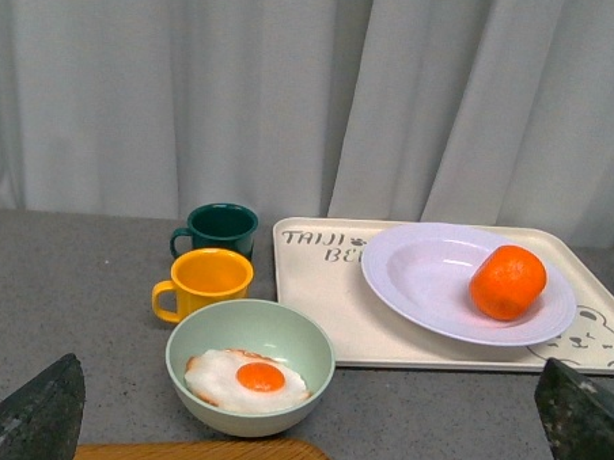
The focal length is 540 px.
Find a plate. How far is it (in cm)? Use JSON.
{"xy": [421, 263], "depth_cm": 66.4}
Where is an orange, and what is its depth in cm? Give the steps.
Location: (508, 281)
Edges: (483, 311), (532, 254)
Size in the image = √((532 - 483)² + (311 - 254)²) = 75 px
Physical size ≈ 7.5 cm
Depth = focal length × physical size / size in the image = 540 × 7.5 / 75 = 54.0 cm
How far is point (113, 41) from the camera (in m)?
0.600
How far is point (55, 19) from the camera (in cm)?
59.1
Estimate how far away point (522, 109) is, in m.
0.626
